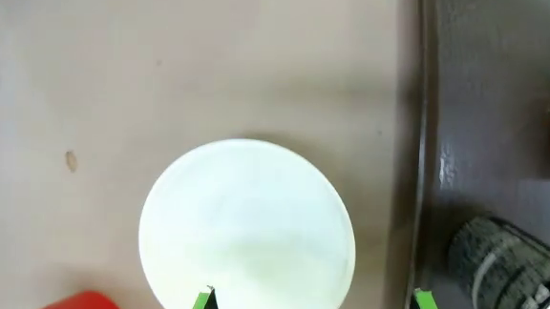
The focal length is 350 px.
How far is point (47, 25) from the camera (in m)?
0.186
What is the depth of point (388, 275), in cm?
22.1
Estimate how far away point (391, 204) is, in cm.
21.1
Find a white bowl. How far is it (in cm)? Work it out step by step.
Location: (243, 218)
Opposite edges: (150, 192), (345, 294)
Size in the image = sqrt((345 - 150)^2 + (294 - 192)^2) = 220 px
Real size ≈ 11.1 cm
Depth = focal length * real size / size in the image = 350 * 11.1 / 220 = 17.7 cm
